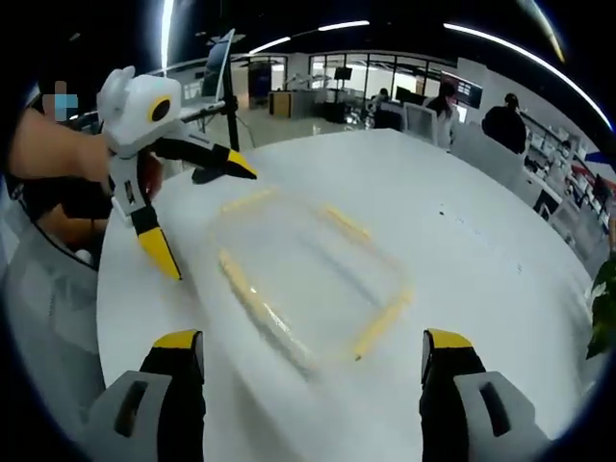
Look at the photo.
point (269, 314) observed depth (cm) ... 19.6
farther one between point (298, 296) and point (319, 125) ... point (319, 125)
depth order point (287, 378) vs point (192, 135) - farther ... point (192, 135)
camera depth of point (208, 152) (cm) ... 19.5
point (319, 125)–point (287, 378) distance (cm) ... 437.8
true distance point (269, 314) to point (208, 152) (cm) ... 18.9
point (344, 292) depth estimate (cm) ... 21.9
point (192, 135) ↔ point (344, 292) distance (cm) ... 24.9
